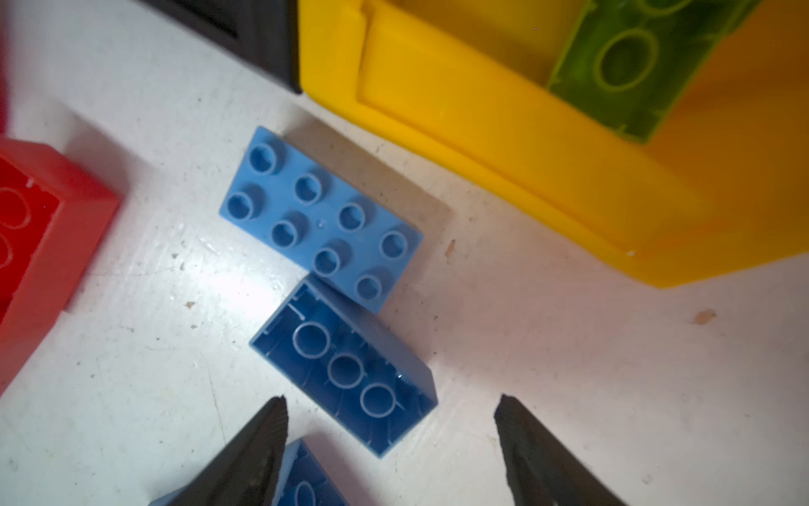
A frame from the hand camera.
Relative to the gripper, the pale brick at 321,219 is on the left.
Direction to move the gripper sideways, toward the darker brick at 346,372: left.
Vertical direction of the darker brick at 346,372 from the pale brick at 321,219 in the frame: down
